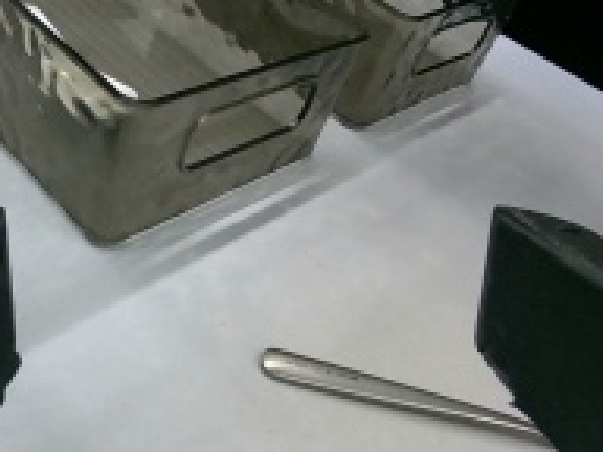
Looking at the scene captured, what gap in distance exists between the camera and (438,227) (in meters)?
0.38

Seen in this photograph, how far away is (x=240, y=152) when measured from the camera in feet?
1.03

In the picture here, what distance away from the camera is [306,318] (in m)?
0.29

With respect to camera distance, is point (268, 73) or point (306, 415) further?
point (268, 73)

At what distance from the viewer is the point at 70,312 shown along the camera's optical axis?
254 millimetres

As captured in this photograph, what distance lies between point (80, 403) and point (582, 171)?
36.7 cm

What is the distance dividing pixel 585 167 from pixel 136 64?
30.0cm

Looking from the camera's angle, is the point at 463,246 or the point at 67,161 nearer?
the point at 67,161

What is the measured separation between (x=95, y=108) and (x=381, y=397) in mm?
156

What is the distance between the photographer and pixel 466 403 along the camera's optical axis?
0.29m

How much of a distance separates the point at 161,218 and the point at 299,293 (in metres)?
0.07

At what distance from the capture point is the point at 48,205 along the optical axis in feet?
0.95

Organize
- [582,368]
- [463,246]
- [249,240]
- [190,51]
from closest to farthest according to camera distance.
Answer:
1. [582,368]
2. [249,240]
3. [463,246]
4. [190,51]

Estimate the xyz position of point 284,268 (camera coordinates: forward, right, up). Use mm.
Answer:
(312, -9, -19)

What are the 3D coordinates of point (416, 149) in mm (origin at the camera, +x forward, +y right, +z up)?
(426, 67, 47)

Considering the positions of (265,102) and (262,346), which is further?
(265,102)

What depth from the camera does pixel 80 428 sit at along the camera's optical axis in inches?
8.75

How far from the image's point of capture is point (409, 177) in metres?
0.40

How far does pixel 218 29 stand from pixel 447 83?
168mm

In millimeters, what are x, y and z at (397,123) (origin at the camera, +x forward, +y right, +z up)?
(440, 58, 64)

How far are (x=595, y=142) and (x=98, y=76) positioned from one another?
386 mm

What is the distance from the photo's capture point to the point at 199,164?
294mm

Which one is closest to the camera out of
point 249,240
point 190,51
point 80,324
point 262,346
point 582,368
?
point 582,368
